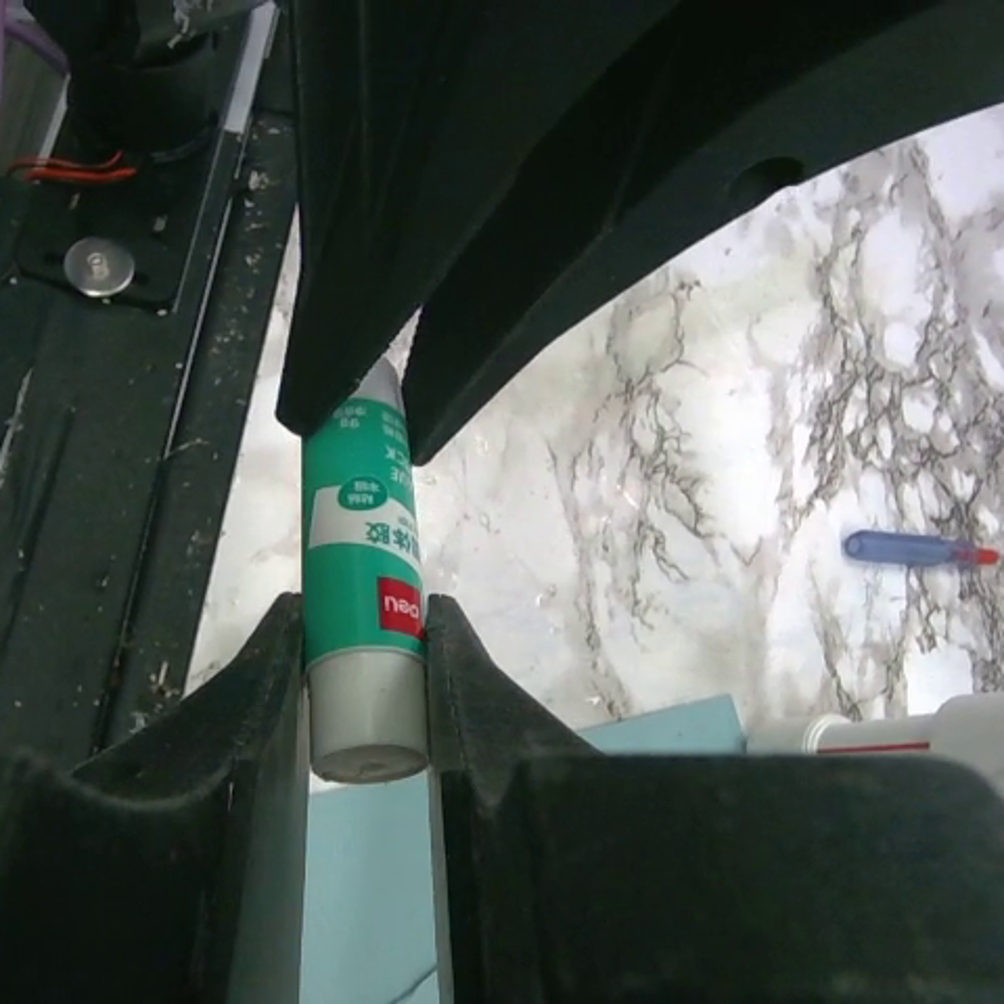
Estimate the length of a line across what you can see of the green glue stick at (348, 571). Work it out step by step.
True size: about 1.7 cm
Edges: (303, 573), (418, 570)
Apparent size = sqrt((418 - 303)^2 + (573 - 570)^2) = 115 px
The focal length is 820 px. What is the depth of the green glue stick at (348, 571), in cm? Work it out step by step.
Depth = focal length * true size / apparent size = 820 * 1.7 / 115 = 12.1 cm
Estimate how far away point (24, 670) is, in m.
0.315
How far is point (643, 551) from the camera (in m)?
0.391
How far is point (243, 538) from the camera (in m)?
0.348
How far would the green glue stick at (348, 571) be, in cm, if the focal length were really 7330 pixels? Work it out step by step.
Depth = focal length * true size / apparent size = 7330 * 1.7 / 115 = 108.4 cm
